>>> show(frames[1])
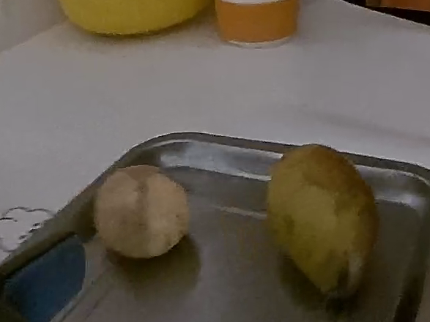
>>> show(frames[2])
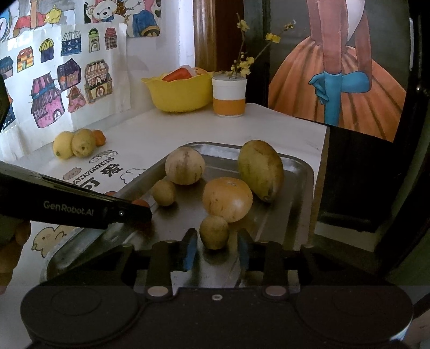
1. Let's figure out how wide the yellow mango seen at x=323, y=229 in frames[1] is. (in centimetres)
6.4 centimetres
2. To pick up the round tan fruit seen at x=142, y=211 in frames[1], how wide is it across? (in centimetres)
5.0 centimetres
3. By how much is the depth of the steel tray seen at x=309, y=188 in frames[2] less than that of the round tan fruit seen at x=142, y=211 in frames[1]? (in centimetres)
4.5 centimetres
